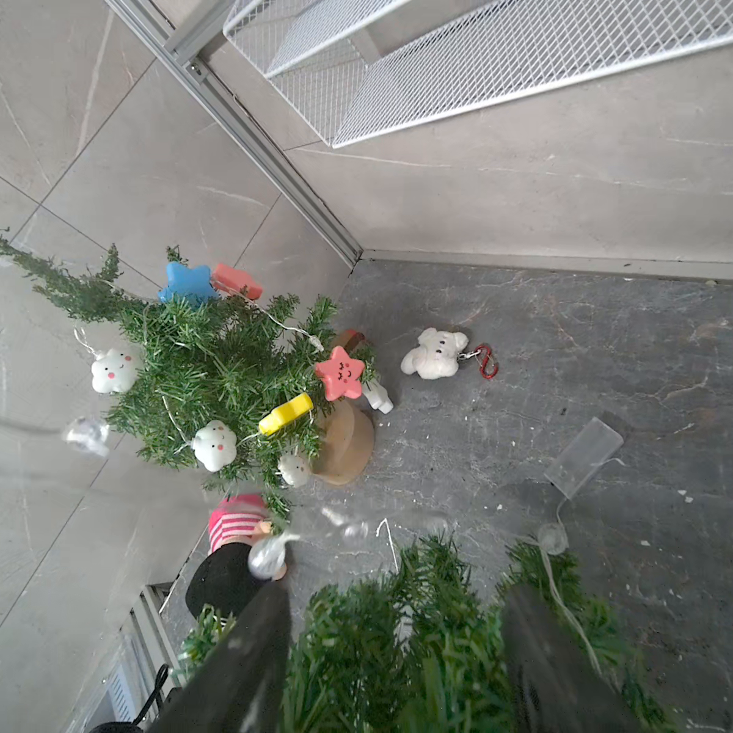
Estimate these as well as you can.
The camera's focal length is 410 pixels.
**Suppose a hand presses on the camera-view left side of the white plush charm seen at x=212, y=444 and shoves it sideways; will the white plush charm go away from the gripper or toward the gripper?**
Toward the gripper

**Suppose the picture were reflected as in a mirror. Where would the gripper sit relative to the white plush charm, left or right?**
Left

